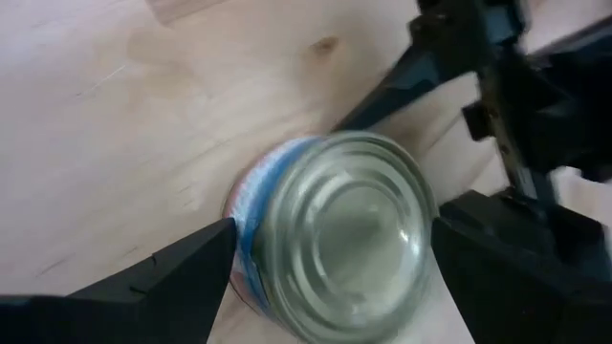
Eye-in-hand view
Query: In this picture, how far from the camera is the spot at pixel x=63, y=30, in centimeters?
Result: 10.6cm.
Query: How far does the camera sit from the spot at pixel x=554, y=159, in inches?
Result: 5.6in.
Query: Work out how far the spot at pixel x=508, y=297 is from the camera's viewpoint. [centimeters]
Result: 7.2cm.
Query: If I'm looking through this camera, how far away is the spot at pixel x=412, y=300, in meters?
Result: 0.122m.
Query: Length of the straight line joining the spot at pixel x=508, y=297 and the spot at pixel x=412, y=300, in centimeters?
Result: 5.4cm.
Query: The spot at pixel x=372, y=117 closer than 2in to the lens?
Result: No.
